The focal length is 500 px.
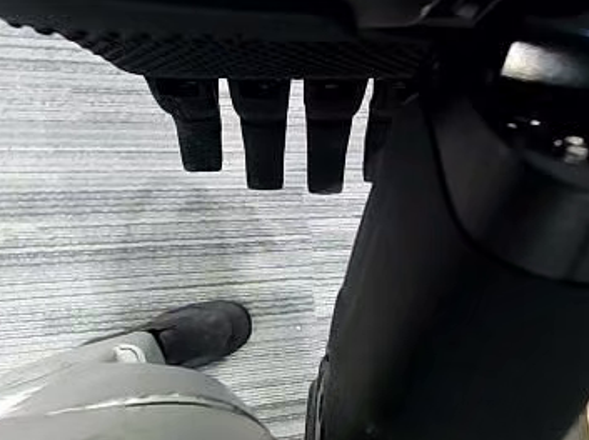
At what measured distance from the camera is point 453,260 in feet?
0.202

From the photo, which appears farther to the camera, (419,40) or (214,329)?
(214,329)

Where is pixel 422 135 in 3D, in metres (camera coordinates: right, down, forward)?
(0.016, -0.011, 0.062)

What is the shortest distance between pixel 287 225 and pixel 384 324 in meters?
0.520

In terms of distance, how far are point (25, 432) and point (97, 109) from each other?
1.773ft

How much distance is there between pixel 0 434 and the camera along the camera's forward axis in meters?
0.074

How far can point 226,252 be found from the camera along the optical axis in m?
0.580

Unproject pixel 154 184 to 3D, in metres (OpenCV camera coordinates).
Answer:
(-0.156, -0.041, 0.569)

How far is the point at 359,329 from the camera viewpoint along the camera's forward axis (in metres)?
0.081

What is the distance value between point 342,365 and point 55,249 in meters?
0.533

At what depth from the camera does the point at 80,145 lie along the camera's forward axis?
0.557m

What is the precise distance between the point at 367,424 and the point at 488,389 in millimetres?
23

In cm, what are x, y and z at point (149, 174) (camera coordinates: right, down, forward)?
(-16.2, -5.2, 56.9)

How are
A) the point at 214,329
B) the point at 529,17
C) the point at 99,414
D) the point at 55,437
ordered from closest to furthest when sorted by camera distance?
the point at 529,17
the point at 55,437
the point at 99,414
the point at 214,329

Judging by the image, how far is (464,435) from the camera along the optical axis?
0.249 ft

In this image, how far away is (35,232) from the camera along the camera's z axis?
54.9cm

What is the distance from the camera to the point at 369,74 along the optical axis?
0.080 m

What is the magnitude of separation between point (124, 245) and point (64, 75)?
20.1 cm

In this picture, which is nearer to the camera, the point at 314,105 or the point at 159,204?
the point at 314,105

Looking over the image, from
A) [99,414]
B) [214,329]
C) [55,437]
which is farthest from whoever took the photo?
[214,329]

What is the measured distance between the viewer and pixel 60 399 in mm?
117

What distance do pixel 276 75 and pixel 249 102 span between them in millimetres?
51

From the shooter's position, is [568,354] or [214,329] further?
[214,329]
